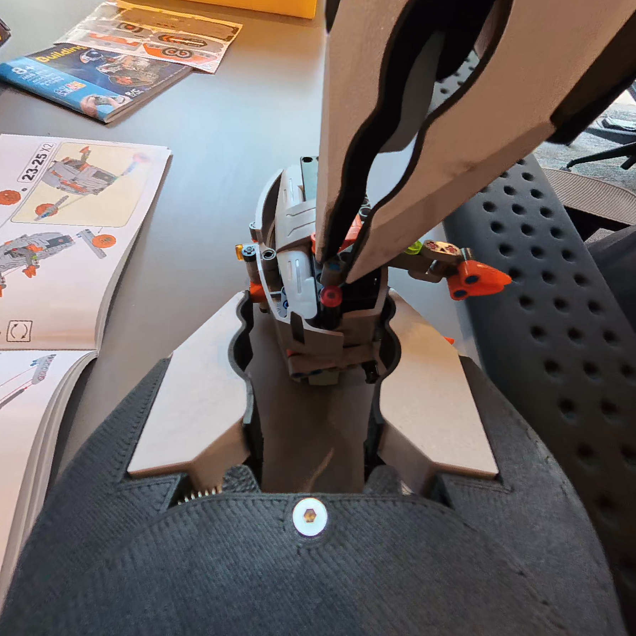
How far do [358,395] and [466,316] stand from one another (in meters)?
0.096

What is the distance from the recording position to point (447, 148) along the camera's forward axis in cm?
7.1

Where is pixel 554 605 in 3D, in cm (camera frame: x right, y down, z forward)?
(3.6, 4.3, 4.3)

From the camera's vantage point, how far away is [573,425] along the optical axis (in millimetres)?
147

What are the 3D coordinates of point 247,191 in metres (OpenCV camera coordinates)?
(-0.057, -0.101, 0.229)

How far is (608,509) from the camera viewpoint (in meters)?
0.131

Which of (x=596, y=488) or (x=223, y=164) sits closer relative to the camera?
(x=596, y=488)

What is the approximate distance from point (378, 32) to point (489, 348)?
0.546 feet

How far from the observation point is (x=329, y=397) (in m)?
0.160

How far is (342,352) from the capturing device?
12.4 cm

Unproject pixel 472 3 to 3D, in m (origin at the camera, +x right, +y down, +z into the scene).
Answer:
(0.043, -0.088, 0.079)

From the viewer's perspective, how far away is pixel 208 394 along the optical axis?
7.9cm

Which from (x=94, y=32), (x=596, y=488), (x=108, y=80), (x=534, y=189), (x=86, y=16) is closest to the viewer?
(x=596, y=488)

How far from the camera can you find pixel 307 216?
0.425 ft

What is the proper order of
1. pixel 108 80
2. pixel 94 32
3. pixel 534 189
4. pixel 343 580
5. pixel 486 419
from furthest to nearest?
pixel 94 32 → pixel 108 80 → pixel 534 189 → pixel 486 419 → pixel 343 580

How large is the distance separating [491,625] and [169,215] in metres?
0.244

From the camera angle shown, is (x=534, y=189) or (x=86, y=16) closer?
(x=534, y=189)

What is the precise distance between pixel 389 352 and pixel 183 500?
0.072m

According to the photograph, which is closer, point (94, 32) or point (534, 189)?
point (534, 189)

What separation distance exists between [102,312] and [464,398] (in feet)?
0.607

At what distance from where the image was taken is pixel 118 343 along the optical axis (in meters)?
0.162

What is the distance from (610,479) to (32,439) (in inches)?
10.17

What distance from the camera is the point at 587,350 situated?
169 millimetres
